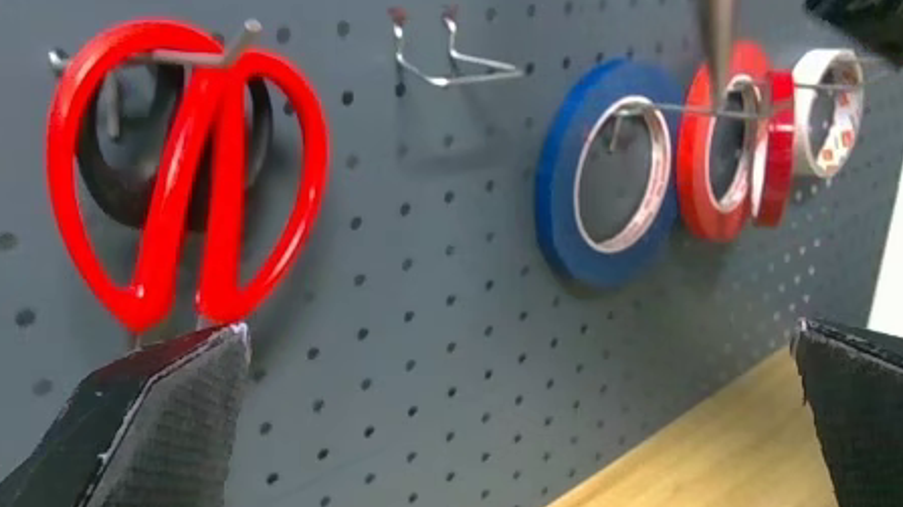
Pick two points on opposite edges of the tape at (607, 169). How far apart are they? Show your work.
Physical size ≈ 11.4 cm
Endpoints: (601, 288), (613, 62)
Size in pixels = sqrt((613 - 601)^2 + (288 - 62)^2) = 226 px
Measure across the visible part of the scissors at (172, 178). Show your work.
Physical size ≈ 8.1 cm
Endpoints: (47, 178), (324, 178)
Size in pixels = 324 - 47 = 277 px
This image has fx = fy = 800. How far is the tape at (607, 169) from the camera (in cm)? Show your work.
Distance = focal length * physical size / size in pixels = 800 * 11.4 / 226 = 40.4 cm
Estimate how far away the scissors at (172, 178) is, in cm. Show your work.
Distance = focal length * physical size / size in pixels = 800 * 8.1 / 277 = 23.4 cm
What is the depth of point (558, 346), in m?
0.426
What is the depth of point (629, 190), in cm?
42.4
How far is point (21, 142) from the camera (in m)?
0.222
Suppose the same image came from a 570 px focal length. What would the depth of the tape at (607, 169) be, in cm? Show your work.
Distance = focal length * physical size / size in pixels = 570 * 11.4 / 226 = 28.8 cm
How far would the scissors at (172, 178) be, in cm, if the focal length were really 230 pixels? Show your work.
Distance = focal length * physical size / size in pixels = 230 * 8.1 / 277 = 6.7 cm
